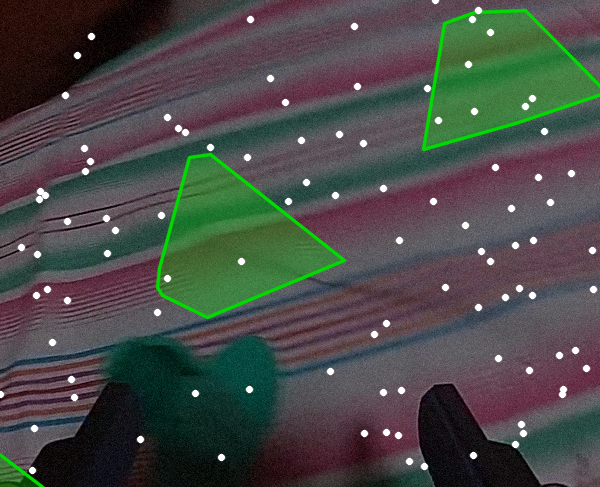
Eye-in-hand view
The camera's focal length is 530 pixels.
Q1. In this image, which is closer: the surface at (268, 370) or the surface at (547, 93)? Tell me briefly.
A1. The surface at (268, 370), by the look of it.

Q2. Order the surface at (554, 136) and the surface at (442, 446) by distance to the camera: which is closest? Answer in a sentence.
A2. The surface at (442, 446) is closer.

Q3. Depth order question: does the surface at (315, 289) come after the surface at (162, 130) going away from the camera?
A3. No

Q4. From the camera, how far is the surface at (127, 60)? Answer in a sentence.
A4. It's roughly 13.5 inches from the lens.

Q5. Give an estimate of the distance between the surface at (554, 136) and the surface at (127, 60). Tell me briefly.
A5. Roughly 11.0 inches in a straight line.

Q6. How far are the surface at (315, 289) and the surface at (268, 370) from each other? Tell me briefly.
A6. Roughly 1.5 inches in a straight line.

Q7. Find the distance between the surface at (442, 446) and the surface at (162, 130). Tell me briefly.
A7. Around 9.2 inches, point to point.

